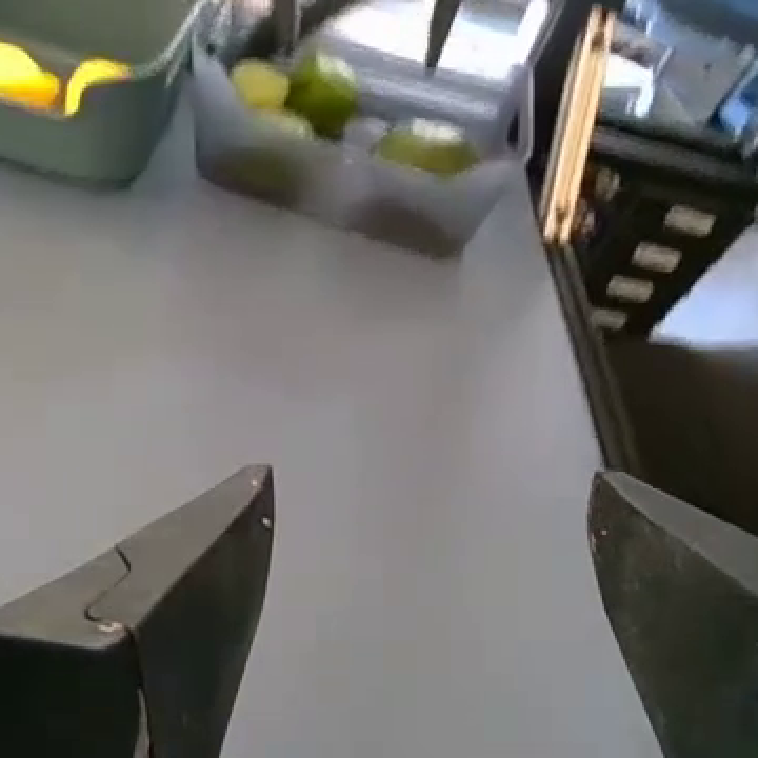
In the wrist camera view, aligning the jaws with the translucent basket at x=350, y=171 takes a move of 1.4 cm to the left and 3.8 cm up.
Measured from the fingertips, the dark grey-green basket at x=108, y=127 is 31.1 cm away.
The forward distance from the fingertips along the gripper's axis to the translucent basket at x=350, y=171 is 30.4 cm.
